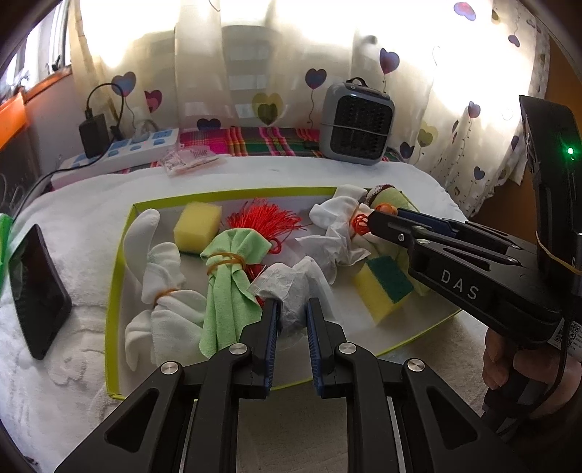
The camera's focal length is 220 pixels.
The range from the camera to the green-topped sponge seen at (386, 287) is 6 inches.
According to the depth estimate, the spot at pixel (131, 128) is 11 inches from the camera.
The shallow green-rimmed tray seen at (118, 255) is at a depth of 5 inches.
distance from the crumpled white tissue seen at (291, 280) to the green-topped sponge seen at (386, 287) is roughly 3 inches
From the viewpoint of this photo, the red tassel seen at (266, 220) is 7 inches away.
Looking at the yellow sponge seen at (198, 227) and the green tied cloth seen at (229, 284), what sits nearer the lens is the green tied cloth.
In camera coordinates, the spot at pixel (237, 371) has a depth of 3 inches.
